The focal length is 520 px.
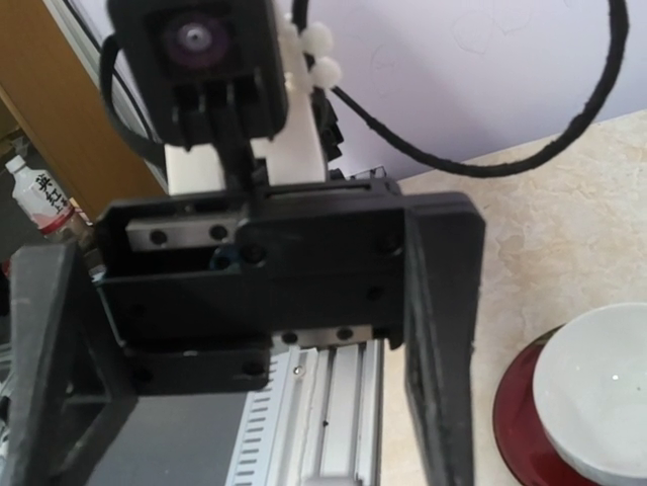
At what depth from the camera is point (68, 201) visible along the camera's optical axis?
33.34 inches

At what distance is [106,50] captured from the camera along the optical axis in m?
0.170

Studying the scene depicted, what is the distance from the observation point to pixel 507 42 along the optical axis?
1.927 ft

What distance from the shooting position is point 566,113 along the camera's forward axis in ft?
2.070

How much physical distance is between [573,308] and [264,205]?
13.55 inches

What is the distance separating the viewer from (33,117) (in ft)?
4.548

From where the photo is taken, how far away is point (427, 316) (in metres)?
0.118

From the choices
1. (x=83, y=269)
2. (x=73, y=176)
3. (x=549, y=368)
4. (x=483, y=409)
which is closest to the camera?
(x=83, y=269)

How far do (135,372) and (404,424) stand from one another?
0.895ft

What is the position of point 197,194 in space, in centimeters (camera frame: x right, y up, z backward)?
(-3.8, 1.5, -16.0)

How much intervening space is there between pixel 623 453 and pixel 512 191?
1.090 feet

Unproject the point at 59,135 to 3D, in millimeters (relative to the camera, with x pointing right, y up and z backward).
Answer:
(-767, 320, -1413)

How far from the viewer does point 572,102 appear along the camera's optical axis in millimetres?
620

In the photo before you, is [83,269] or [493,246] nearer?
[83,269]

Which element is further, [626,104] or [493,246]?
[626,104]

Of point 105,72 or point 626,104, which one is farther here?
point 626,104

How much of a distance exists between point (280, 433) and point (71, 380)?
30.9 centimetres

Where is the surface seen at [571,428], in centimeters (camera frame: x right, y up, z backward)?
(15.2, -11.1, -28.1)

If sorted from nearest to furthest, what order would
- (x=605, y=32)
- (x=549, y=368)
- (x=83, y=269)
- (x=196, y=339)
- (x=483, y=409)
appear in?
1. (x=83, y=269)
2. (x=196, y=339)
3. (x=549, y=368)
4. (x=483, y=409)
5. (x=605, y=32)

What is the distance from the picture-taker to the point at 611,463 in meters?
0.278

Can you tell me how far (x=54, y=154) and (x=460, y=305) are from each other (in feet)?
5.282

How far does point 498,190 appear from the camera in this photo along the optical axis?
56.4 centimetres

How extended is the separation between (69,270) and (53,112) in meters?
1.467
